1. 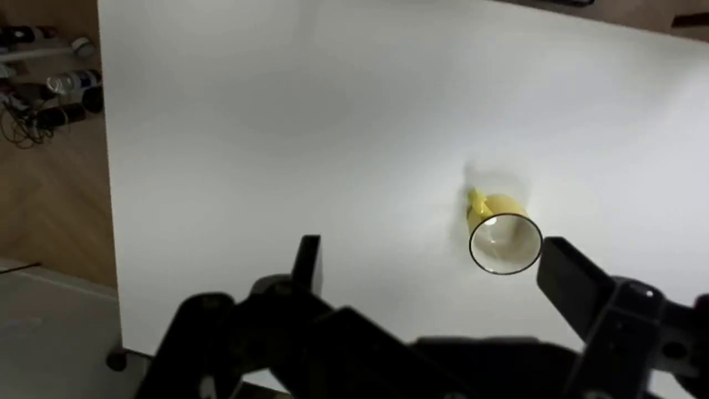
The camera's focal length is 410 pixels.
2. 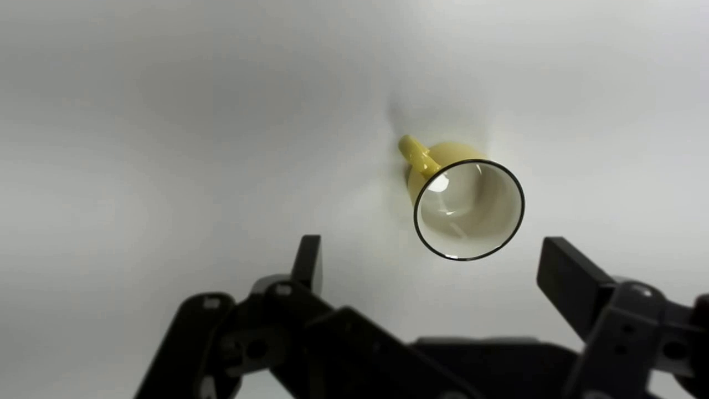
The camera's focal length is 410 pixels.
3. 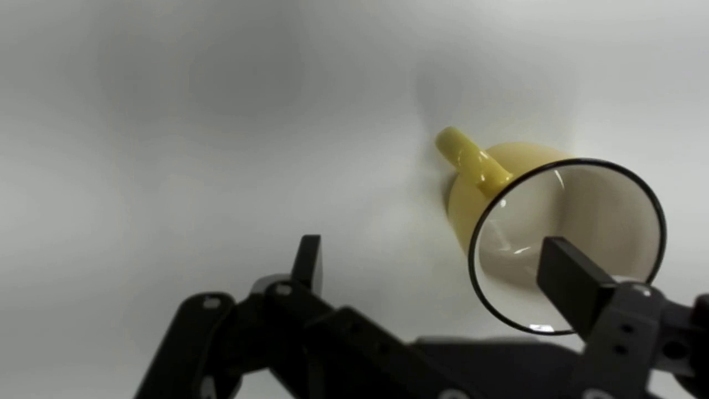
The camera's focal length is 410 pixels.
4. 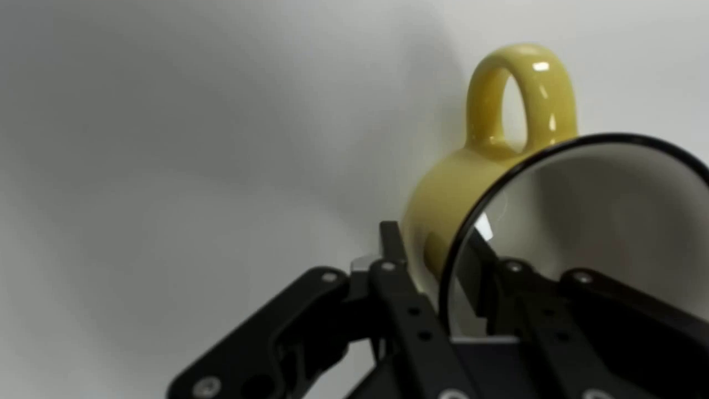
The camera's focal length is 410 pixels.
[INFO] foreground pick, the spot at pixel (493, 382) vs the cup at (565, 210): spot at pixel (493, 382)
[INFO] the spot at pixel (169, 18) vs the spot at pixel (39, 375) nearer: spot at pixel (169, 18)
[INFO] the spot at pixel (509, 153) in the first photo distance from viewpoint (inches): 22.5
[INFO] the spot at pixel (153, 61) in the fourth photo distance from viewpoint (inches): 6.4
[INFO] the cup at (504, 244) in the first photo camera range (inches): 23.8
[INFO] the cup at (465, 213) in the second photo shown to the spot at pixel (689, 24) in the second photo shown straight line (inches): 9.9
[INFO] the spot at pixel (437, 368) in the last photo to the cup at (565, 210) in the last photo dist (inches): 5.3
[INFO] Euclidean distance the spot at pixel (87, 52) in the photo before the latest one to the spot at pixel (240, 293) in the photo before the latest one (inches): 7.1
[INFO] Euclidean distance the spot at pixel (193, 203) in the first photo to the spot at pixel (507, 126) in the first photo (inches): 20.2
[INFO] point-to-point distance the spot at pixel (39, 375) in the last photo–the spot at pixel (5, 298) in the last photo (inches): 1.5
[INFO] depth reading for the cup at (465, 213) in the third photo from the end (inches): 16.1
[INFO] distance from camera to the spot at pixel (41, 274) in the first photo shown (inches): 90.4
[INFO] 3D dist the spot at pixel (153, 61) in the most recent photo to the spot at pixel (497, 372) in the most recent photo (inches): 6.5
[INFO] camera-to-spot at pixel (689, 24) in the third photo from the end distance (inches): 13.9
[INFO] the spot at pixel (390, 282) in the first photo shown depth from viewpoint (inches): 27.4
